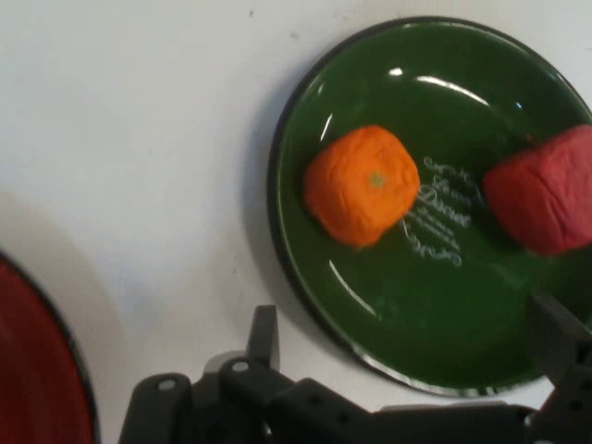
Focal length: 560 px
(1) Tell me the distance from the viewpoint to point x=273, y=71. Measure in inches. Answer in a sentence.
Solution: Point x=273, y=71 sits about 13.8 inches away.
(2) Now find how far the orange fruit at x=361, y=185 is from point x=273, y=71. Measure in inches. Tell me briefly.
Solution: Just about 4.1 inches.
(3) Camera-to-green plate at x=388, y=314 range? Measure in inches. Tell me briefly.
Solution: About 13.1 inches from the camera.
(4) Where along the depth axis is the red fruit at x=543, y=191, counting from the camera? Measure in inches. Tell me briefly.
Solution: About 12.3 inches from the camera.
